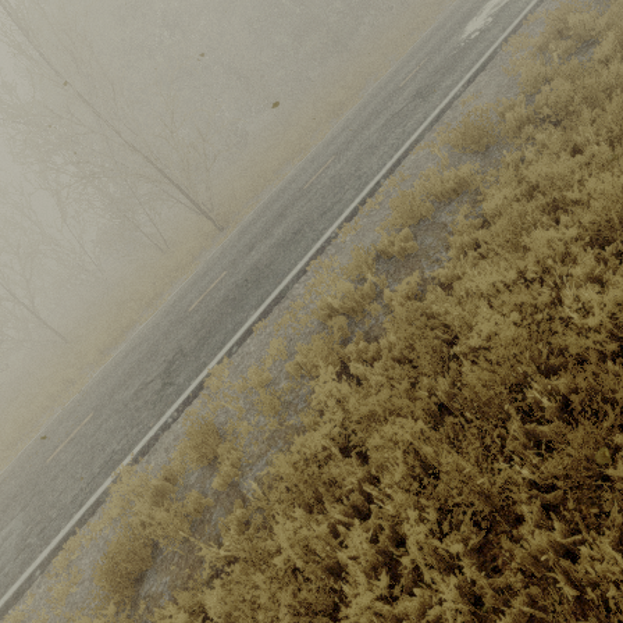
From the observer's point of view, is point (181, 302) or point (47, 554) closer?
point (47, 554)

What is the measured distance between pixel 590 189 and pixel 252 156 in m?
25.1

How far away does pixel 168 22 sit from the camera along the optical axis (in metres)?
23.6

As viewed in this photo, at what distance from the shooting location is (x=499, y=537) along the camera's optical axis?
12.2ft

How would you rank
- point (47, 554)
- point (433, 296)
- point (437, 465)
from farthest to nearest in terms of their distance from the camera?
1. point (47, 554)
2. point (433, 296)
3. point (437, 465)

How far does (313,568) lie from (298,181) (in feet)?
40.0

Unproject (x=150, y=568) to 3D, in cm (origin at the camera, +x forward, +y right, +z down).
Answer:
(606, -211, 333)

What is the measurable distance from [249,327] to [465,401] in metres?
5.59

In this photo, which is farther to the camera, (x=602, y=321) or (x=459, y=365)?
(x=459, y=365)

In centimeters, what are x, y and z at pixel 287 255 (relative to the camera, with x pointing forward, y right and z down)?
(1030, -58, -135)

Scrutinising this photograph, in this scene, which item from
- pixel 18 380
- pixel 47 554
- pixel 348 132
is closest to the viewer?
pixel 47 554

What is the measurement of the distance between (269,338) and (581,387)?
562 cm

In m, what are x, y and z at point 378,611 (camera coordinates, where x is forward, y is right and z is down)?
(3.62, 0.51, 2.27)

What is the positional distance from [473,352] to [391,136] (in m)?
8.05

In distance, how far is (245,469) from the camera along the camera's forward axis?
6177 millimetres

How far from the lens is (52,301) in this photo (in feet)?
112

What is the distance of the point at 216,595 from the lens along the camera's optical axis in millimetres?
4595

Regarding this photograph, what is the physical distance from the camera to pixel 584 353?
3606 millimetres

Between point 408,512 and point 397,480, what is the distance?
427 millimetres

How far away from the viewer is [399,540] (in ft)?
13.9

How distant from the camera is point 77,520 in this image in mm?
8099

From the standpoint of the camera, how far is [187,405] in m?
8.59

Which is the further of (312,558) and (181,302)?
(181,302)
